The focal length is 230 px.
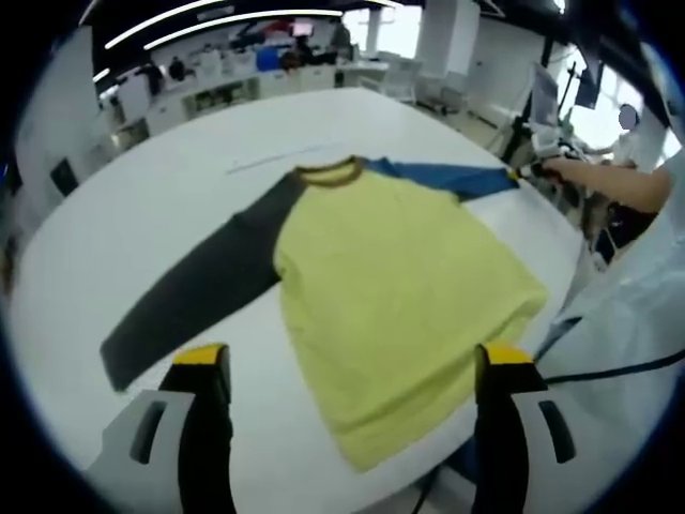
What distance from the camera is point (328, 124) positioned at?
0.579 m

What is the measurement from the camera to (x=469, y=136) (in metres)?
2.782

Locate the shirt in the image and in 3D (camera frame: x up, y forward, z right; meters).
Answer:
(401, 300), at (-0.058, 0.257, 0.059)

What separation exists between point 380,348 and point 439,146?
56.0cm

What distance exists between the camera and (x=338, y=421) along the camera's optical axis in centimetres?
17.0

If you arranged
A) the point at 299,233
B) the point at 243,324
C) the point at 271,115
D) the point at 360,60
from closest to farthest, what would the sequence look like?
1. the point at 243,324
2. the point at 299,233
3. the point at 271,115
4. the point at 360,60

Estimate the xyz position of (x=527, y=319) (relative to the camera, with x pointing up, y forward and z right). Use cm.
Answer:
(-10.0, 24.5, 25.5)

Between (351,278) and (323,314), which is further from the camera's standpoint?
(351,278)

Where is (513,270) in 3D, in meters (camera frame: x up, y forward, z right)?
(-0.031, 0.296, 0.260)

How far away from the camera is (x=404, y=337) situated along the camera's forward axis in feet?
0.747

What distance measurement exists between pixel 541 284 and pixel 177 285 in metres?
0.559

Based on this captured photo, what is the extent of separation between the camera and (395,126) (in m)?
0.614

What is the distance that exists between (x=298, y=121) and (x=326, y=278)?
54.9 cm

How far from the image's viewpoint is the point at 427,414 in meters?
0.176

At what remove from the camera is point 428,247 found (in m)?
0.311

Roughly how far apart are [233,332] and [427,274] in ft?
0.806

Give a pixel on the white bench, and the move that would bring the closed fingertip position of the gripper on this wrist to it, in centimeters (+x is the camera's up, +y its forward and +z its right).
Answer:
[161,194], offset (17.5, 23.4, -41.5)

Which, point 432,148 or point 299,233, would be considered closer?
point 299,233

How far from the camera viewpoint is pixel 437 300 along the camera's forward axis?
25.9 cm
